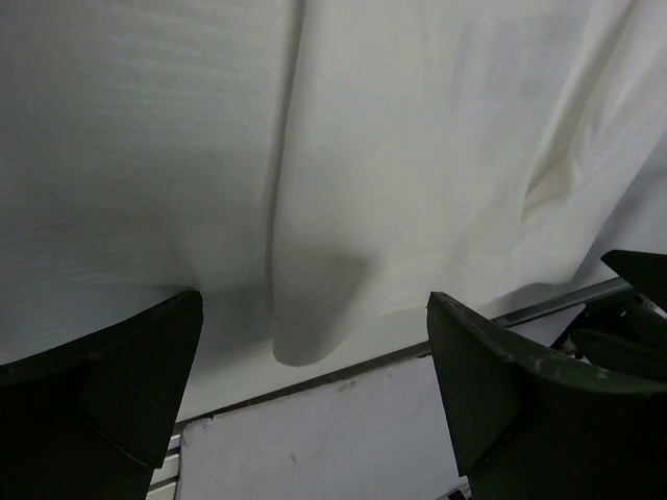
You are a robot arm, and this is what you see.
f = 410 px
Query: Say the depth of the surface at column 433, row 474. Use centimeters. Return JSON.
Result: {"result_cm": 49.8}
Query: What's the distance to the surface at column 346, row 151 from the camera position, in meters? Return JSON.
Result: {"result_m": 0.142}
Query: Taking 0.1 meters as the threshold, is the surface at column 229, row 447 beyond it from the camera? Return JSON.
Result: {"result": true}
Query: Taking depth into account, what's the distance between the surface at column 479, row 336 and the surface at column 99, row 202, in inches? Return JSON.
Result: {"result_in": 4.1}
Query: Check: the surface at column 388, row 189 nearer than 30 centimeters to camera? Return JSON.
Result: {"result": true}
